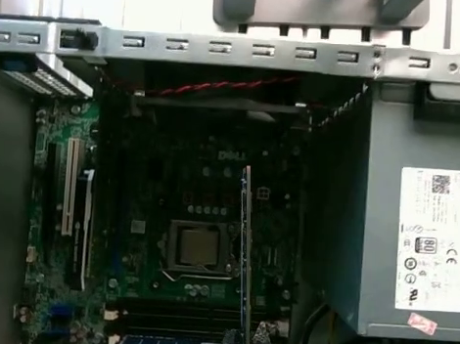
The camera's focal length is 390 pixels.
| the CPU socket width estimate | 0.054 meters |
